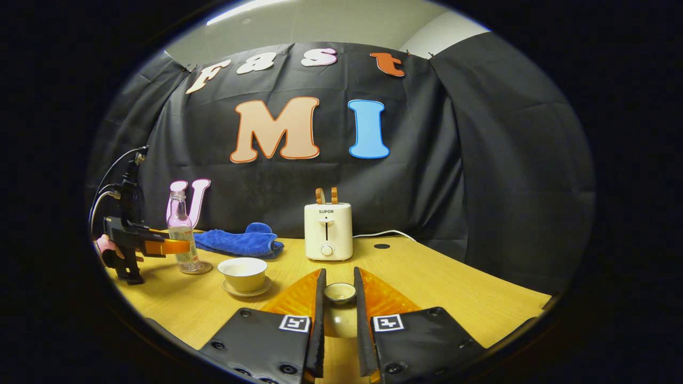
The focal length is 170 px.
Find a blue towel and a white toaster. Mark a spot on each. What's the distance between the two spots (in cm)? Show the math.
Blue towel: pixel (254, 244), depth ~ 42.4 cm
White toaster: pixel (328, 232), depth ~ 41.9 cm
Gap in the image plane ~ 22.0 cm
Depth gap = 42.4 - 41.9 = 0.5 cm
Straight-line distance = sqrt(gap in the image plane**2 + depth gap**2) = sqrt(22.0**2 + 0.5**2) = 22.0 cm
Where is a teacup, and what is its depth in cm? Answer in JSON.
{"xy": [243, 270], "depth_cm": 23.5}
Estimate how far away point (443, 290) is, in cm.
21.7
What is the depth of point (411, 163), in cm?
64.4
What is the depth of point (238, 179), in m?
0.638
